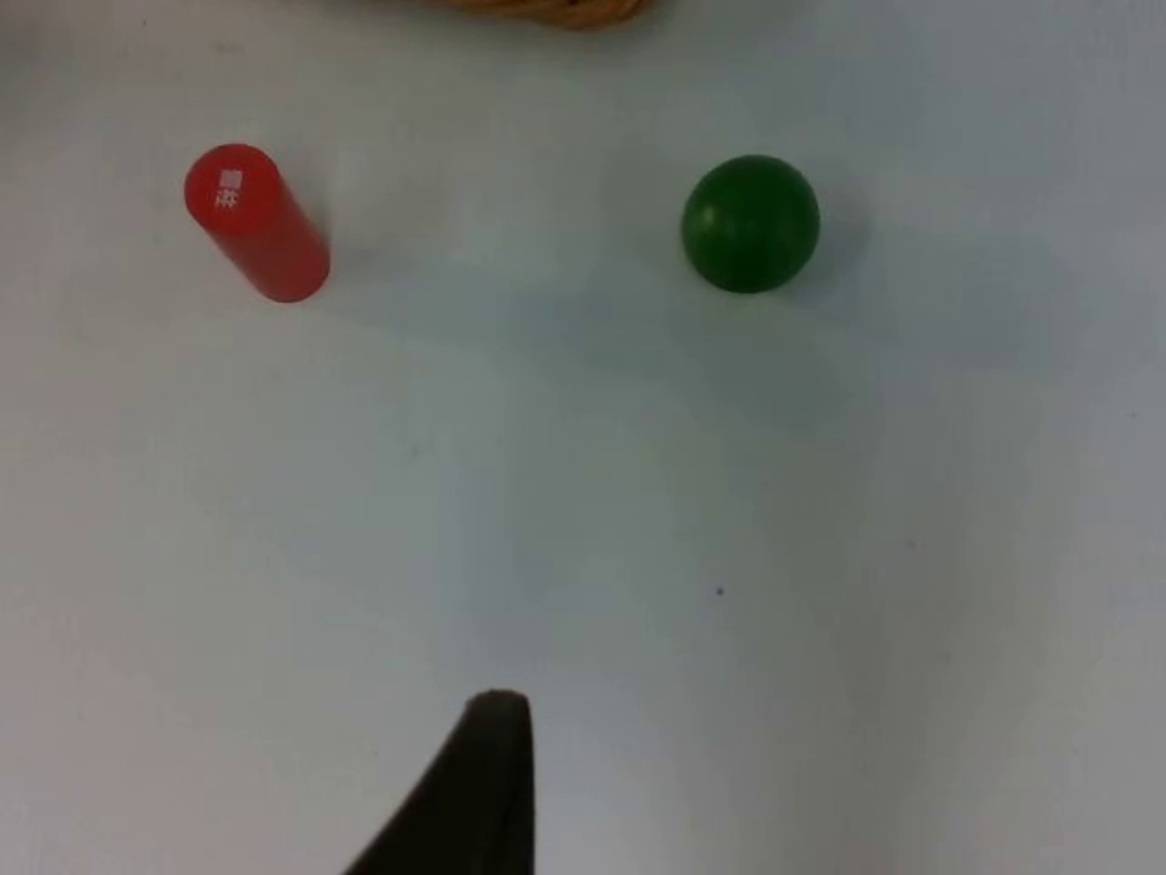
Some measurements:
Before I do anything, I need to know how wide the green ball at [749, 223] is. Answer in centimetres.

Roughly 4.5 cm.

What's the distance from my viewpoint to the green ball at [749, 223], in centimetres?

Roughly 35.0 cm.

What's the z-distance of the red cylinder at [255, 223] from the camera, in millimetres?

Its depth is about 333 mm.

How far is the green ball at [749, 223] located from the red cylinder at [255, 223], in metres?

Estimated: 0.151 m.

